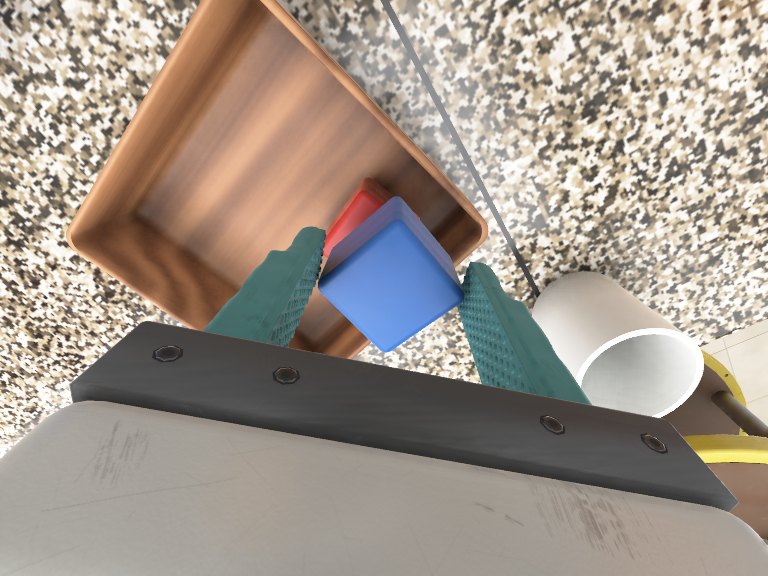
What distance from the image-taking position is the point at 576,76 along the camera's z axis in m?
0.241

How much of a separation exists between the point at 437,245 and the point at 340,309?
0.061 metres

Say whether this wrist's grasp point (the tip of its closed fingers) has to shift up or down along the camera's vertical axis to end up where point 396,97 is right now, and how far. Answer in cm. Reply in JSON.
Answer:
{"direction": "up", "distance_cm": 11.5}

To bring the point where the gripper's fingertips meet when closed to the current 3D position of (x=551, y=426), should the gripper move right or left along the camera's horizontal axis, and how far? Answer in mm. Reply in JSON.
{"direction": "right", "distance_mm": 27}

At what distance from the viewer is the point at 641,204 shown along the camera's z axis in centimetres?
27.6

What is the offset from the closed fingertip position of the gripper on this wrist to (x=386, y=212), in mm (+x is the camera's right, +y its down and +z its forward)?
(-4, -26, -8)

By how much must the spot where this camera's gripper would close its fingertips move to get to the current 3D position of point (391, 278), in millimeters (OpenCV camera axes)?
(-1, 6, -20)

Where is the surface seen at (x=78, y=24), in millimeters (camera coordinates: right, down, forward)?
(-188, -162, 234)

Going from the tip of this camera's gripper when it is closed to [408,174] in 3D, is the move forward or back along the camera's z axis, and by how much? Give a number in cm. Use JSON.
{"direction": "forward", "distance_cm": 8.0}

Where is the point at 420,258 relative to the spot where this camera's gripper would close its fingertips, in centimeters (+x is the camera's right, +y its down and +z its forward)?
(1.1, -0.3, -2.4)

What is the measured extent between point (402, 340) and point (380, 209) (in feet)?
0.221

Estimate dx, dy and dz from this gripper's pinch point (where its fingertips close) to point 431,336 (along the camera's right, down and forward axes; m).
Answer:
(0.037, 0.052, 0.144)

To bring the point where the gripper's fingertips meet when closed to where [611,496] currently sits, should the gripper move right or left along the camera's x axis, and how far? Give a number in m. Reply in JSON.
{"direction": "right", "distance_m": 0.031}

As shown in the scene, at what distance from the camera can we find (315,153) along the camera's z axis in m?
0.261

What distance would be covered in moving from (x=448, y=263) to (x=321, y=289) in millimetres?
64

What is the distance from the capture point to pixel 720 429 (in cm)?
67.3

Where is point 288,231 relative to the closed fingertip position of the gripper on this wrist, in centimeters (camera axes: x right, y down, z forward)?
(-7.7, -3.3, 10.0)

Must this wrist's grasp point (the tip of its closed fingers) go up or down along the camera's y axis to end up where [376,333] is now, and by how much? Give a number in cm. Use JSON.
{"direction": "down", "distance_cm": 3.1}

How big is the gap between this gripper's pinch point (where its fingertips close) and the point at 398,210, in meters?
0.029

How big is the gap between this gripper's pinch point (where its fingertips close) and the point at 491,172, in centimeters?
13.1
